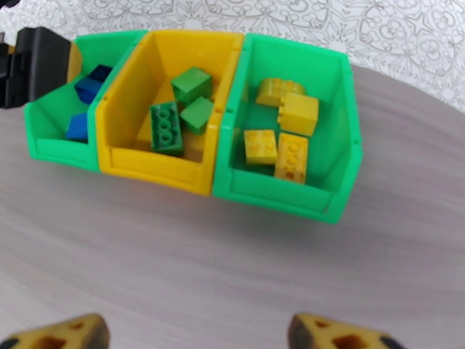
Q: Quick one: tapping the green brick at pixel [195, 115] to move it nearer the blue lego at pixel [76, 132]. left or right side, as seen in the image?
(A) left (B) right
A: B
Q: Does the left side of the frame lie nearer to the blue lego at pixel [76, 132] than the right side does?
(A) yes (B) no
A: A
